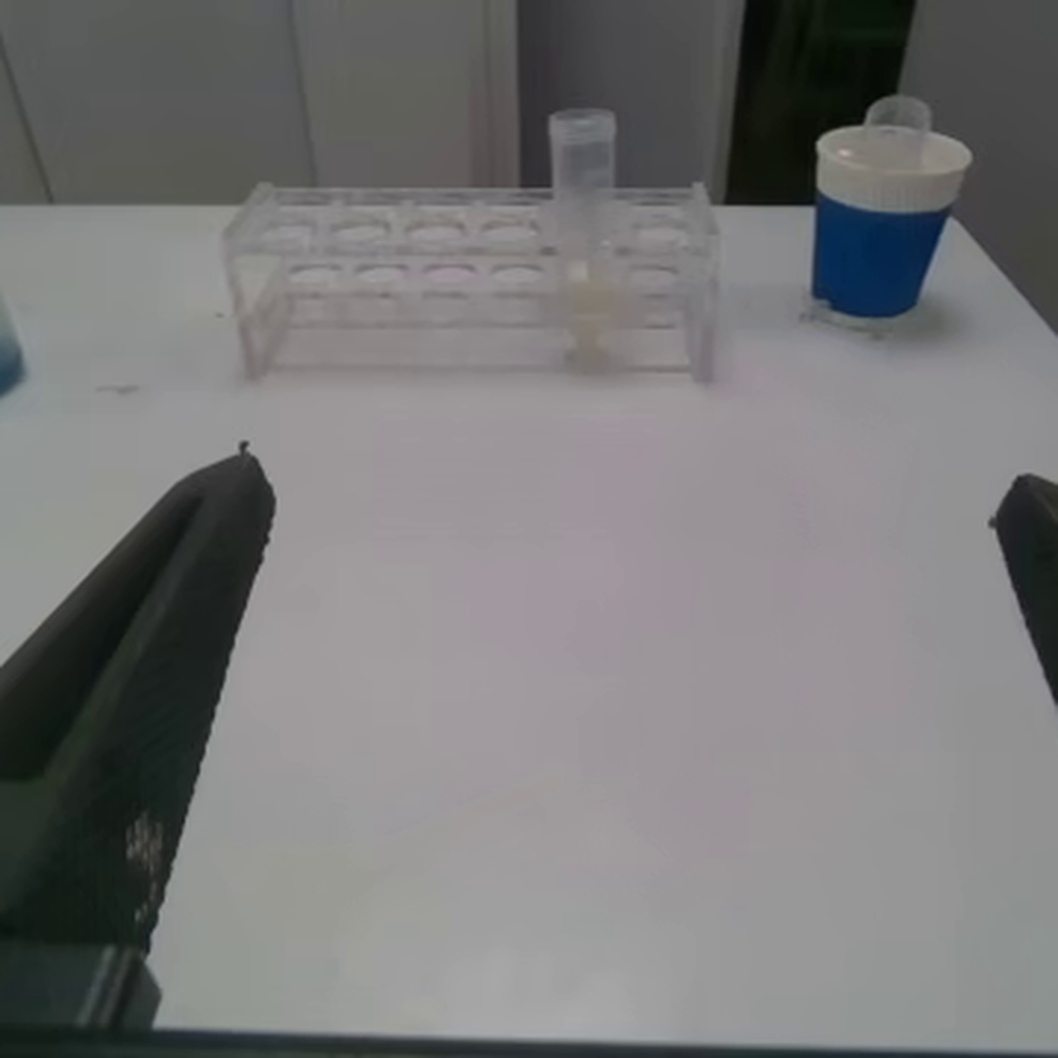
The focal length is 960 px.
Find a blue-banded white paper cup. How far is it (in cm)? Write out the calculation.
Position in the image: (886, 189)
Opposite edges: (886, 317), (895, 129)
Span in pixels = √((895 − 886)² + (317 − 129)²) = 188 px
Actual span ≈ 9.6 cm
Distance = focal length × actual span / span in pixels = 960 × 9.6 / 188 = 49.0 cm
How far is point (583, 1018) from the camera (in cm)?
24.4
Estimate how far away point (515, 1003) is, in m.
0.25
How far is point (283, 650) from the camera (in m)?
0.34
